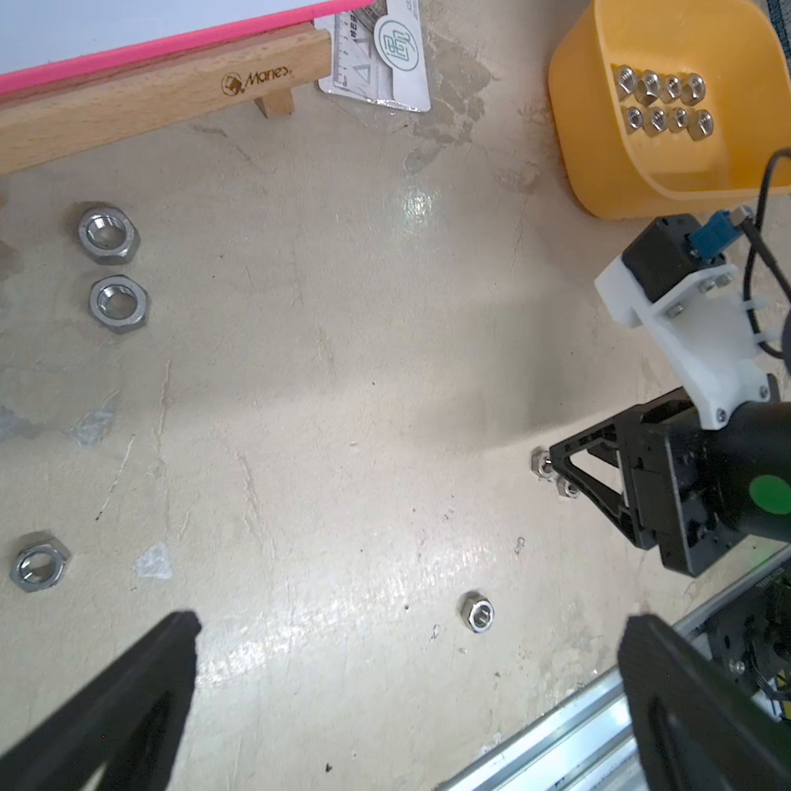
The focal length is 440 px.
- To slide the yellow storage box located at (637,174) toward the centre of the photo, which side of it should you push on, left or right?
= right
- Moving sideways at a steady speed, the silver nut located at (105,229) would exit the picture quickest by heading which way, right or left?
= left
